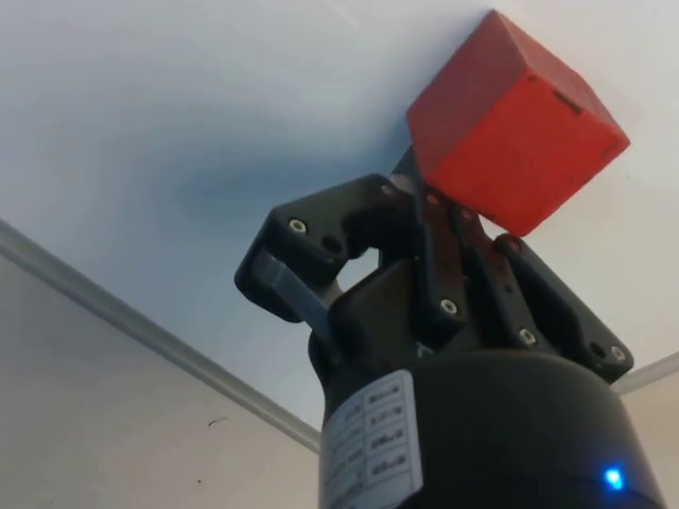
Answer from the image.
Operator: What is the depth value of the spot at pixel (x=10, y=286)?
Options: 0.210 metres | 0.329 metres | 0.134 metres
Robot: 0.329 metres
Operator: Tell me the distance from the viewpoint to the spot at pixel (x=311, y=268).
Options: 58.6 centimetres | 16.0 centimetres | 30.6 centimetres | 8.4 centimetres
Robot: 16.0 centimetres
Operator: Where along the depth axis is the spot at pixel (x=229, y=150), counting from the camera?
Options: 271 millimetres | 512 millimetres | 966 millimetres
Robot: 271 millimetres
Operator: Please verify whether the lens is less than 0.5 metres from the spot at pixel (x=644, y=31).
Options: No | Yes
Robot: Yes
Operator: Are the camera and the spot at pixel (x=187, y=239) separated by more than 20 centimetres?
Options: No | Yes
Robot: Yes
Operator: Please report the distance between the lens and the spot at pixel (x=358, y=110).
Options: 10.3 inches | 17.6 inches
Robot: 10.3 inches
